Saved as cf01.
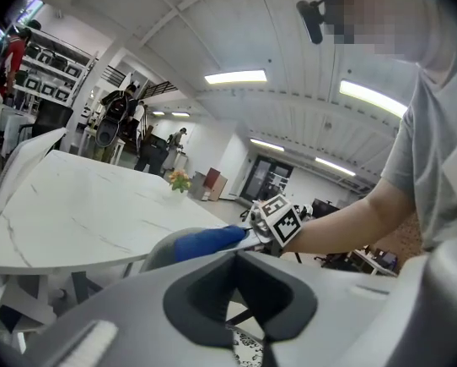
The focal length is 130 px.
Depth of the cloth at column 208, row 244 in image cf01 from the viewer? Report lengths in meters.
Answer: 0.22
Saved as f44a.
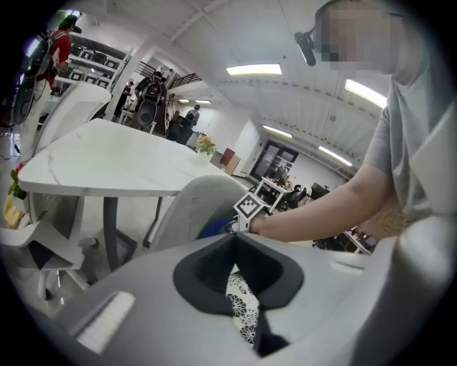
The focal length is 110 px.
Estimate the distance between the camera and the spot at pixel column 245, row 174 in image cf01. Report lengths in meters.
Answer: 5.45
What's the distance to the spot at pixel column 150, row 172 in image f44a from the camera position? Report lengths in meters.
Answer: 0.21
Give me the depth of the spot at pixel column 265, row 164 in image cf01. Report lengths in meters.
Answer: 5.19
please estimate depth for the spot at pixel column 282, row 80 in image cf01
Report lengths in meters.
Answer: 1.77
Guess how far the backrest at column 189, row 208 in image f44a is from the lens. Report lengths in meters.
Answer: 0.22
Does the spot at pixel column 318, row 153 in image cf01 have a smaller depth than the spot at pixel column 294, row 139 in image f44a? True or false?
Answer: true
